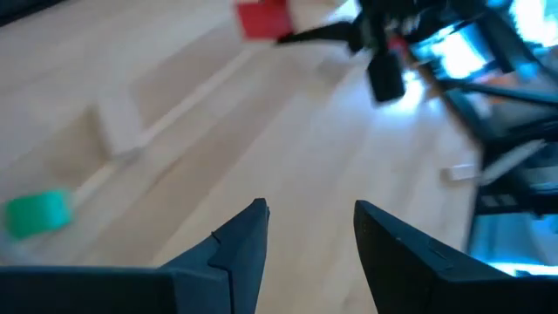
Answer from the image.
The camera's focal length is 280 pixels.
The gripper backs away from the red block located at 264,17 by moving to the right.
In camera directions, the green block located at 37,213 must be moved to the red block located at 264,17 by 18.0 centimeters right, 16.3 centimeters up and 1.6 centimeters forward.
